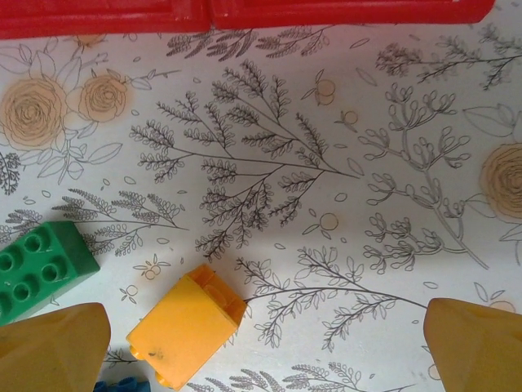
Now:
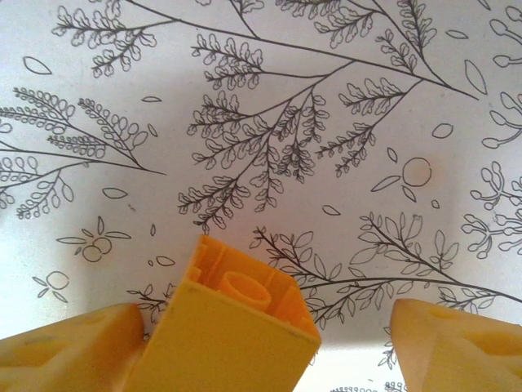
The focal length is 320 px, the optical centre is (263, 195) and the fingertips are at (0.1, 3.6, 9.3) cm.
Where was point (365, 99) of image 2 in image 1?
[293, 183]
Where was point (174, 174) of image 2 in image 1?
[193, 229]
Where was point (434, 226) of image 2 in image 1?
[345, 254]
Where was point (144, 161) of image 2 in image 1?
[178, 223]
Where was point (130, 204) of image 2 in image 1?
[170, 247]
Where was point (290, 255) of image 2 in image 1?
[258, 273]
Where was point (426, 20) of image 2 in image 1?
[322, 141]
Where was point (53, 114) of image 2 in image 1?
[135, 202]
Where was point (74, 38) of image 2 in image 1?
[147, 166]
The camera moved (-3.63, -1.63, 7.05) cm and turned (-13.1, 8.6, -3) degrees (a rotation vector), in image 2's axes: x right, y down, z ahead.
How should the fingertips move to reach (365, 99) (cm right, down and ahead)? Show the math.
Match in image 1: (293, 183)
Lens distortion: small
With the camera's turn undone = (293, 183) rotated by (13.1, -8.6, 3) degrees = (247, 108)
Shift in x = 247 - 365 = -118 px
Pixels from centre = 247 - 263 = -16 px
Depth = (focal length · move right - pixels from centre · move ahead) / shift = (320 · (-3.63) - (-16) · 7.05) / (-118) = (-1161.6 - (-112.8)) / (-118) = -1048.8 / (-118) = 8.9 cm
Right of the camera = (x - centre x) · depth / focal length = (365 - 263) · 8.9 / 320 = 2.8 cm
Down from the camera = (y - centre y) · depth / focal length = (99 - 195) · 8.9 / 320 = -2.7 cm
From the fingertips = (right, down, depth) - fingertips = (2.8, -2.7, 8.9) - (0.1, 3.6, 9.3) = (2.7, -6.3, -0.4) cm
Between the fingers? no
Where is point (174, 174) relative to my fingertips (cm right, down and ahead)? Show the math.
Match in image 1: (193, 229)
Lens distortion: small
With the camera's turn undone = (193, 229) rotated by (13.1, -8.6, 3) degrees = (140, 150)
Shift in x = 140 - 174 = -34 px
Pixels from centre = 140 - 263 = -123 px
Depth = (focal length · move right - pixels from centre · move ahead) / shift = (320 · (-3.63) - (-123) · 7.05) / (-34) = (-1161.6 - (-867.15)) / (-34) = -294.45 / (-34) = 8.7 cm
Right of the camera = (x - centre x) · depth / focal length = (174 - 263) · 8.7 / 320 = -2.4 cm
Down from the camera = (y - centre y) · depth / focal length = (174 - 195) · 8.7 / 320 = -0.6 cm
From the fingertips = (right, down, depth) - fingertips = (-2.4, -0.6, 8.7) - (0.1, 3.6, 9.3) = (-2.5, -4.2, -0.6) cm
Between the fingers? no
